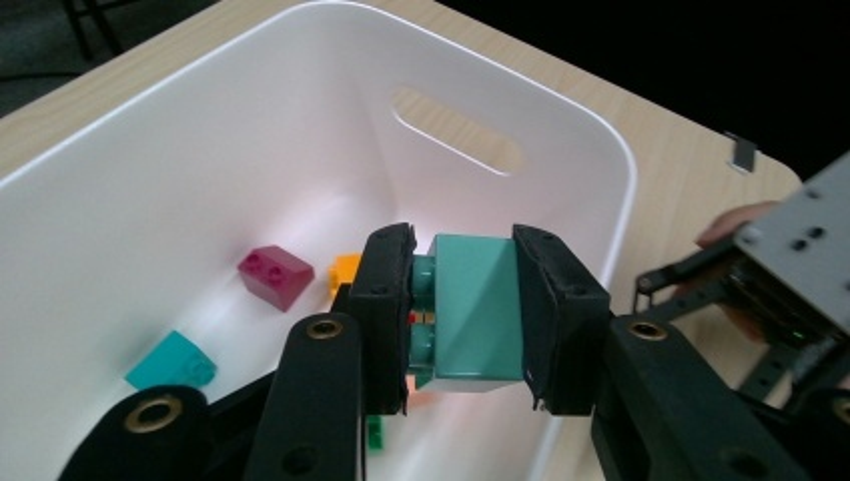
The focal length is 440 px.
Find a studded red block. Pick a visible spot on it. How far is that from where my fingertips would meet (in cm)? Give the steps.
Where the fingertips would meet: at (461, 269), depth ≈ 11.4 cm
Studded red block: at (275, 275), depth ≈ 25.8 cm
Forward = object depth - fingertip depth = 25.8 - 11.4 = 14.4 cm
Right of the fingertips ≈ -9.8 cm
Down from the fingertips ≈ 1.3 cm
Straight-line distance = √(forward² + right² + down²) = √(14.4² + (-9.8)² + 1.3²) = 17.5 cm
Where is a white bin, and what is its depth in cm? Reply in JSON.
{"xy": [263, 153], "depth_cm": 24.5}
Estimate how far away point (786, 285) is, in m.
0.17
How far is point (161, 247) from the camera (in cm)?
21.3
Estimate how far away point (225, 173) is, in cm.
22.7
